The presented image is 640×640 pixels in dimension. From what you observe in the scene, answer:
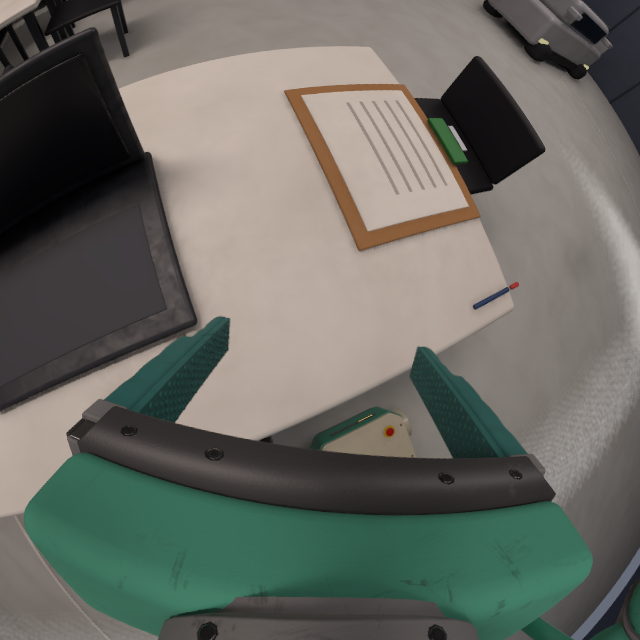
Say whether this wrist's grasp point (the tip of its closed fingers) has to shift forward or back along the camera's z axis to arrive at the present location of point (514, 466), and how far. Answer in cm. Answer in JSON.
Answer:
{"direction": "back", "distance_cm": 13.5}

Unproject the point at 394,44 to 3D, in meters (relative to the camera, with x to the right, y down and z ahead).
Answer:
(0.574, -2.123, 1.659)

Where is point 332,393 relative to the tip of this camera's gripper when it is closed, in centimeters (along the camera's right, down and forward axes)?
(1.9, 10.5, 30.4)

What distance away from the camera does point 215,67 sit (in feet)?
1.751

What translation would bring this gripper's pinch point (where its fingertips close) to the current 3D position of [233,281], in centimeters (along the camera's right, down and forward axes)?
(-14.5, -8.3, 28.9)

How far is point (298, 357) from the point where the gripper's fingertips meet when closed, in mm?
304

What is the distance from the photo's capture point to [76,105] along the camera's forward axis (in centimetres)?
25.6

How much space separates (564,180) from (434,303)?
8.626 feet

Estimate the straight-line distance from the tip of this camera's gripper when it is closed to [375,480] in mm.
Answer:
143

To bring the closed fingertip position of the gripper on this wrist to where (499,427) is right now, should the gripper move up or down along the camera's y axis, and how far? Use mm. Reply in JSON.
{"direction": "down", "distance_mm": 27}

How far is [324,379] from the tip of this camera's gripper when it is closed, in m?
0.315

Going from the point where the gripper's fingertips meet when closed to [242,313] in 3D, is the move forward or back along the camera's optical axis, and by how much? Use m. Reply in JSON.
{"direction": "forward", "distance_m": 0.286}

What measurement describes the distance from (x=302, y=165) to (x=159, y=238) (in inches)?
11.82

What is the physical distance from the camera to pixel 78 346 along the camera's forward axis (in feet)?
1.311

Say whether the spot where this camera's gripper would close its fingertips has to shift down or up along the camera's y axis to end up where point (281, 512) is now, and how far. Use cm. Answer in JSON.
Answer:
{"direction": "down", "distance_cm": 1.9}

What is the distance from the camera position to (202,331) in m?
0.168

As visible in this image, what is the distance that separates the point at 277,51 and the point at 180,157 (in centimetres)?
41.6

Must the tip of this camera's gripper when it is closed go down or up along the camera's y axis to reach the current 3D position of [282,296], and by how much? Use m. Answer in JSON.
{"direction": "up", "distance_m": 0.059}

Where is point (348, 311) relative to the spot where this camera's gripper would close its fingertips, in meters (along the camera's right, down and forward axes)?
(0.048, -0.034, 0.327)

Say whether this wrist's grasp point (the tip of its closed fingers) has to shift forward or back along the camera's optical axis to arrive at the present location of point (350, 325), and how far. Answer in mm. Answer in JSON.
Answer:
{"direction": "forward", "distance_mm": 325}
